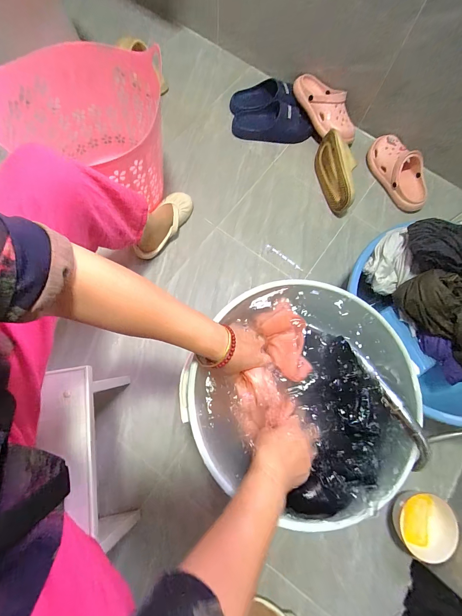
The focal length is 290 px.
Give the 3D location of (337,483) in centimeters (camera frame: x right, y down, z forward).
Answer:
(14.6, 23.9, 38.9)

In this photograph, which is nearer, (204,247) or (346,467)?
(346,467)

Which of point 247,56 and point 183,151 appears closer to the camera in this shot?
point 183,151

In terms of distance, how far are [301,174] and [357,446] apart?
2.849 ft

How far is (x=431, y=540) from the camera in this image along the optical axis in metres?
0.630

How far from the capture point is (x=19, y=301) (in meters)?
0.234

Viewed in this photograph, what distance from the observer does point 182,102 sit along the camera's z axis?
3.559ft

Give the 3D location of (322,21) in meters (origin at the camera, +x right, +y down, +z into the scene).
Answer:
(0.299, -0.936, 0.932)

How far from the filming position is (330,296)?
457mm

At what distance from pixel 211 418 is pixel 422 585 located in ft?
2.266

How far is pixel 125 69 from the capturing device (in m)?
0.721

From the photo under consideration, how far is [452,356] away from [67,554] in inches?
30.61

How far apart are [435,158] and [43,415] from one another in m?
1.299

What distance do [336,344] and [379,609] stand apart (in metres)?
0.654

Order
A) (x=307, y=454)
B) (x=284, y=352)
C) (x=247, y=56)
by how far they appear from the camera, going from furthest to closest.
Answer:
(x=247, y=56), (x=284, y=352), (x=307, y=454)

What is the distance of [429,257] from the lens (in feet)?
1.980

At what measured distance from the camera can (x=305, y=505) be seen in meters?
0.378

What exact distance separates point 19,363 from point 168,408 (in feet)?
1.323

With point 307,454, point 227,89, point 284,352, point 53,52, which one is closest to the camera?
point 307,454

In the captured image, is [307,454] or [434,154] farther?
[434,154]

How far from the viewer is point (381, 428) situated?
406 millimetres

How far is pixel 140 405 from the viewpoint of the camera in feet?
2.393

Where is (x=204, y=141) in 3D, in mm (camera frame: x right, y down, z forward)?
(-94, -586, 1006)
